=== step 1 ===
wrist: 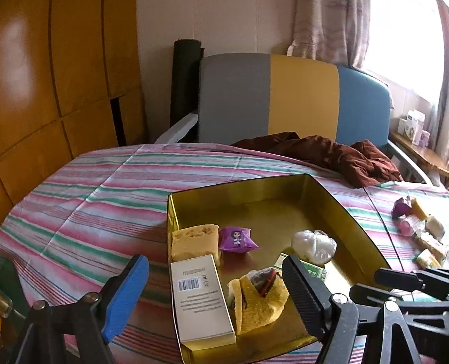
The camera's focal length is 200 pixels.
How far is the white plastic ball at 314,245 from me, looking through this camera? Looking through the camera, the white plastic ball at 314,245 is about 252 mm away.
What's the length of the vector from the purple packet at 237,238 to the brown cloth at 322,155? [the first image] Between the purple packet at 237,238 and the brown cloth at 322,155, the distance is 380 mm.
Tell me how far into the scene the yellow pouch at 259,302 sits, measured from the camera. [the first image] The camera depth at the yellow pouch at 259,302 is 174 mm.
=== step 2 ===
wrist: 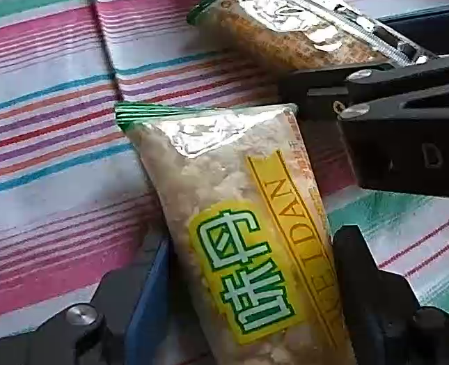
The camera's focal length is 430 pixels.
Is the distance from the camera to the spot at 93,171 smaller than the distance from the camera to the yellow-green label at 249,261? Nope.
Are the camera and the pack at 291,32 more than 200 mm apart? Nope.
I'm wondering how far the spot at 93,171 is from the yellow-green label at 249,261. The 3D distance between the yellow-green label at 249,261 and the spot at 93,171 comes to 63 mm.
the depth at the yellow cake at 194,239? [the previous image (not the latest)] The distance between the camera and the yellow cake at 194,239 comes out to 264 mm.
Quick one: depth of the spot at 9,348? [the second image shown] The distance between the lens and the spot at 9,348 is 76 mm.
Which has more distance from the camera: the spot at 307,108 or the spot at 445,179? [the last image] Depth comparison of the spot at 445,179 and the spot at 307,108: the farther is the spot at 307,108.
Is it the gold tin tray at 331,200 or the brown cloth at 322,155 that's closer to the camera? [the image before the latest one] Between the gold tin tray at 331,200 and the brown cloth at 322,155, the one closer to the camera is the gold tin tray.
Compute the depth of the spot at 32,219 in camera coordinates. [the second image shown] The estimated depth of the spot at 32,219 from the camera is 127 mm.
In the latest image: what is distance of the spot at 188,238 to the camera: The spot at 188,238 appears at a camera distance of 109 mm.
